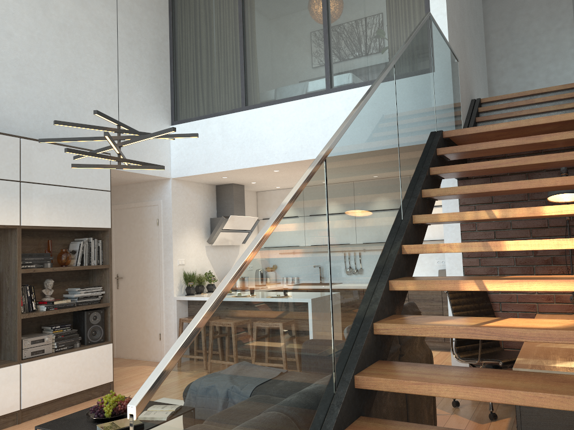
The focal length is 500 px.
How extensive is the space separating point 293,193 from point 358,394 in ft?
2.95

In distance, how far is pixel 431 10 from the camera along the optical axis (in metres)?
5.02

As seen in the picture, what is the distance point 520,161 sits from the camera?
3.15 metres

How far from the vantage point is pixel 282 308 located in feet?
5.42

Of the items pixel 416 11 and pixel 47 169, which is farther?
pixel 416 11

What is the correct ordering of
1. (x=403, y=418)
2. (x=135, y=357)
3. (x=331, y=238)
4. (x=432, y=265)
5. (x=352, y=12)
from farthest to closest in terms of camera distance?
(x=432, y=265), (x=135, y=357), (x=352, y=12), (x=403, y=418), (x=331, y=238)

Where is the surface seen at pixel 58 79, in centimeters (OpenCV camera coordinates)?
(-238, -140, 521)

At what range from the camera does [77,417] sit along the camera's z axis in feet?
10.8

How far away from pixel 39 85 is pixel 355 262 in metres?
4.20

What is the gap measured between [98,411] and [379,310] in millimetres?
2020

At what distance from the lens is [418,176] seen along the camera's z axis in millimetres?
3314

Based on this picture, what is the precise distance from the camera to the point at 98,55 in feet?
18.7

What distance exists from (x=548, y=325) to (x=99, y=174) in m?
4.41

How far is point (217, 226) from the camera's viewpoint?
7014 mm

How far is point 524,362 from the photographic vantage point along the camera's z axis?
264 centimetres

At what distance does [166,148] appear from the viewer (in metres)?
6.57

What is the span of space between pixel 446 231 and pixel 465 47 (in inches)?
93.3

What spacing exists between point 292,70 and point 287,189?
2627 millimetres

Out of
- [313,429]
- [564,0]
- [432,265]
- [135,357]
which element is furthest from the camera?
[564,0]

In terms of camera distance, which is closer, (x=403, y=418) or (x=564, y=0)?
(x=403, y=418)

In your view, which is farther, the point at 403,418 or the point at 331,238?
the point at 403,418

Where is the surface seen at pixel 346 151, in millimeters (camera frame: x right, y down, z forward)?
(267, -283, 2245)

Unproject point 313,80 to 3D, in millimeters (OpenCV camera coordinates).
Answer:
(305, -1525, 5686)
